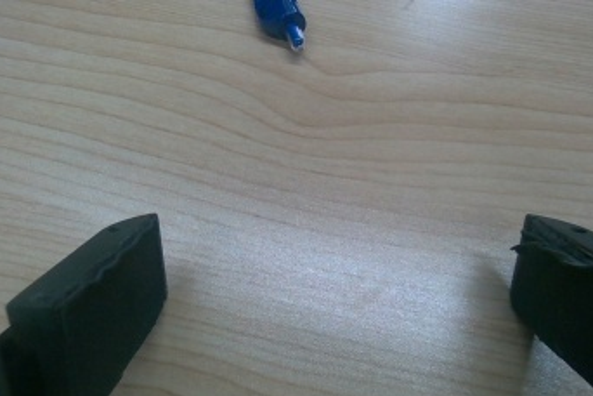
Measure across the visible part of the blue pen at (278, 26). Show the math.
Physical size ≈ 1.7 cm
Opposite edges: (260, 26), (306, 26)
Size in the image = 306 - 260 = 46 px
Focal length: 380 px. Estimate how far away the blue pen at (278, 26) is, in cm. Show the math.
Depth = focal length · physical size / size in the image = 380 · 1.7 / 46 = 14.0 cm
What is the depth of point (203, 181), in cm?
11.6
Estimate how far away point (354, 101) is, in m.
0.13
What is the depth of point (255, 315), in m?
0.10
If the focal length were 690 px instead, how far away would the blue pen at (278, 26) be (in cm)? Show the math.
Depth = focal length · physical size / size in the image = 690 · 1.7 / 46 = 25.5 cm
